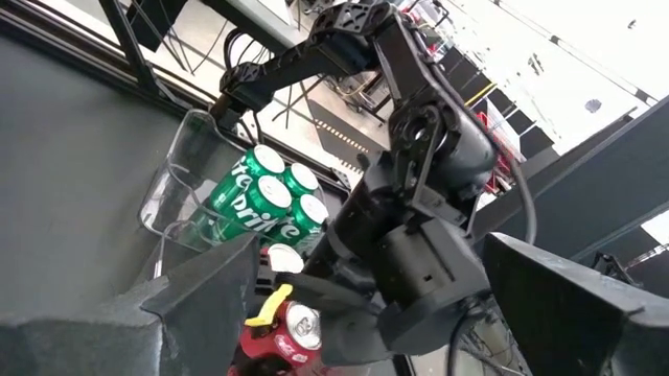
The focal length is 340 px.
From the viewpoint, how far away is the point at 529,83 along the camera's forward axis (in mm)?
4140

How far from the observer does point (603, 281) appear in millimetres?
70

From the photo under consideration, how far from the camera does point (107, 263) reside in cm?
37.0

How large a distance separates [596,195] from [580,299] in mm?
1623

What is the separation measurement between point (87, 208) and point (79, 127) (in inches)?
5.57

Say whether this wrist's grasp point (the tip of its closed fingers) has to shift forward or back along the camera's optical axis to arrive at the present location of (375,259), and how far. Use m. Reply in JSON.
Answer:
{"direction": "forward", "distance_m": 0.132}

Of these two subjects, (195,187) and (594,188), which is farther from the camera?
(594,188)

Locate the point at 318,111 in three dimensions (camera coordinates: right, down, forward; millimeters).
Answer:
(-234, -821, 3585)

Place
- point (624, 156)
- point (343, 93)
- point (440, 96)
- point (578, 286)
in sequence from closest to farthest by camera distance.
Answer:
point (578, 286) → point (440, 96) → point (624, 156) → point (343, 93)

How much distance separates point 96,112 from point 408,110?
1.594ft

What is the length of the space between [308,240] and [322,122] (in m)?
3.039

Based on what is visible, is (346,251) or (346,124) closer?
(346,251)

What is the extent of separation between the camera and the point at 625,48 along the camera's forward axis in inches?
132.59

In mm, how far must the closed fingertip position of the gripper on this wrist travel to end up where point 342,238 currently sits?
170

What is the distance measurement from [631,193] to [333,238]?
5.226 ft

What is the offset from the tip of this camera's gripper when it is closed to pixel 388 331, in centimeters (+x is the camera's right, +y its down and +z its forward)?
(2.0, 7.4, 10.8)

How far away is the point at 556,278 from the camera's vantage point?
0.073 meters

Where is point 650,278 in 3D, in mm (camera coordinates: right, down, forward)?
(2896, 840, 3118)

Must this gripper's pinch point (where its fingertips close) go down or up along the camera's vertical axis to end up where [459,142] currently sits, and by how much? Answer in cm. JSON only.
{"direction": "up", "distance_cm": 5.0}

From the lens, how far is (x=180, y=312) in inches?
2.45

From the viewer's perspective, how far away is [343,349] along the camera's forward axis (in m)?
0.261

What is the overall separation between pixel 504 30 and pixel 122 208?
198.57 inches

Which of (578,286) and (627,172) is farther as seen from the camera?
(627,172)

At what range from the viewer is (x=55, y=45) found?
1.676 feet

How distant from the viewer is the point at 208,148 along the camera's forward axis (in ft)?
2.076

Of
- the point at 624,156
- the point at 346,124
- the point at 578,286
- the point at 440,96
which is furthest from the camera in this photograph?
the point at 346,124

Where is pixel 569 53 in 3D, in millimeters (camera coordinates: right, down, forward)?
(2579, -1521, 3764)
